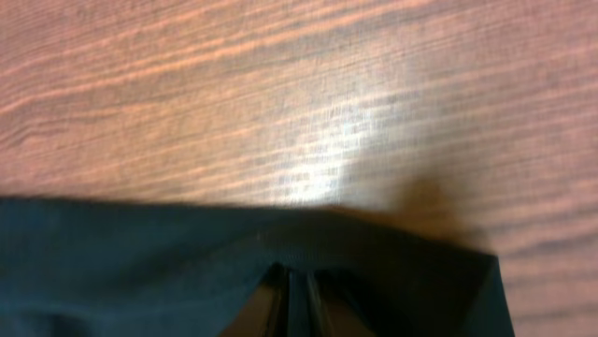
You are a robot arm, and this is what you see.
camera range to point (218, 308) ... 13 cm
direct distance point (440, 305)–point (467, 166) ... 5 cm
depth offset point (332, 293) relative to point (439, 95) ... -5 cm
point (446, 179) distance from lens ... 12 cm
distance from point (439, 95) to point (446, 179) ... 3 cm
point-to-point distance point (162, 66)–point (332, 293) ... 13 cm
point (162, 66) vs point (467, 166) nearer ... point (467, 166)
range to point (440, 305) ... 11 cm
